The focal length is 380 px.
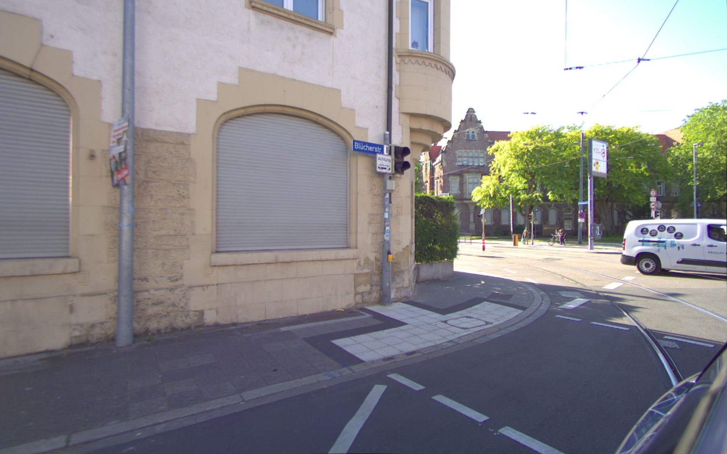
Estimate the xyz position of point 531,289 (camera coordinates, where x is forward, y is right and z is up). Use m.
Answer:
(9.23, 4.24, -1.59)

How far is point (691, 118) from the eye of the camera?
44.1 metres

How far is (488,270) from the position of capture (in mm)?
13777

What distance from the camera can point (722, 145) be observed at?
134 feet

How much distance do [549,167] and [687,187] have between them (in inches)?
1152

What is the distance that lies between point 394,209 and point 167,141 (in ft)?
14.1

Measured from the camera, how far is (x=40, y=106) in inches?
190

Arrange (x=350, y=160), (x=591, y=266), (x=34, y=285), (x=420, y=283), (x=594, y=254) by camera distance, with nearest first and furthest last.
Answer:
1. (x=34, y=285)
2. (x=350, y=160)
3. (x=420, y=283)
4. (x=591, y=266)
5. (x=594, y=254)

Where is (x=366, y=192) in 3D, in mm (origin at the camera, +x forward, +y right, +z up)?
(7384, 158, 571)

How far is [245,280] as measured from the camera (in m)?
6.04

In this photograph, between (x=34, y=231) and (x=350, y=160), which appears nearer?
(x=34, y=231)

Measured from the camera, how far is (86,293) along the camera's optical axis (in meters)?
4.88

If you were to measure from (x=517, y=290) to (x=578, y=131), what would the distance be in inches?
1588

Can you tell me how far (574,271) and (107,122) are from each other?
13850 millimetres

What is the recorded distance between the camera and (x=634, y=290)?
29.8 feet

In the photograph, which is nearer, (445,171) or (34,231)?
(34,231)

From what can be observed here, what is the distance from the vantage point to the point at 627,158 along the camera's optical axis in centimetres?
3887

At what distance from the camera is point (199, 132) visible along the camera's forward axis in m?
5.71

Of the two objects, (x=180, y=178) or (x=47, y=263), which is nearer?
(x=47, y=263)

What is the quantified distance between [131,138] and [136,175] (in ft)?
1.60

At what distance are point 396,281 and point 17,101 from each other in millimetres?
6428

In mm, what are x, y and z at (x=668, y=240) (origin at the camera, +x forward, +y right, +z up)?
(12075, 9953, -534)

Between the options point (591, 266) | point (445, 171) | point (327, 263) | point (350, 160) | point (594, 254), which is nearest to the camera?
point (327, 263)
